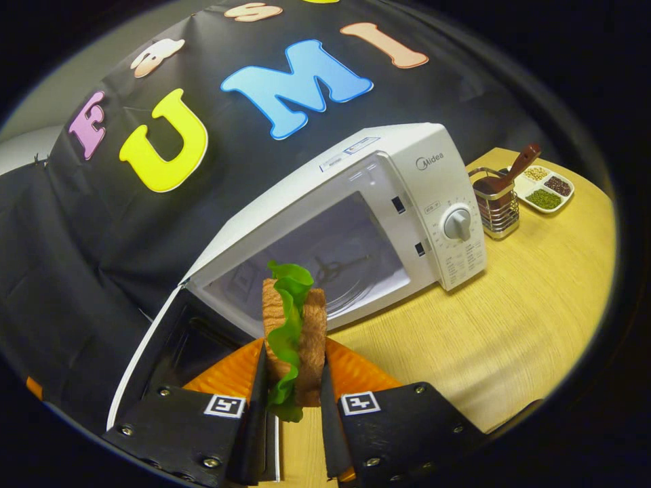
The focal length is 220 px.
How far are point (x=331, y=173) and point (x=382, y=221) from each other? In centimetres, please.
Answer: 8cm
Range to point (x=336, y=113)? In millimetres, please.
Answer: 469mm
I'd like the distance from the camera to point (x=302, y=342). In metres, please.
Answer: 0.11m
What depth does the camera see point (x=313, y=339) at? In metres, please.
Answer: 0.11m
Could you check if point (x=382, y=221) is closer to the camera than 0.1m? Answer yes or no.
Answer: no
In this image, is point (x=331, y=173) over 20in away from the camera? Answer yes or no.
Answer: no
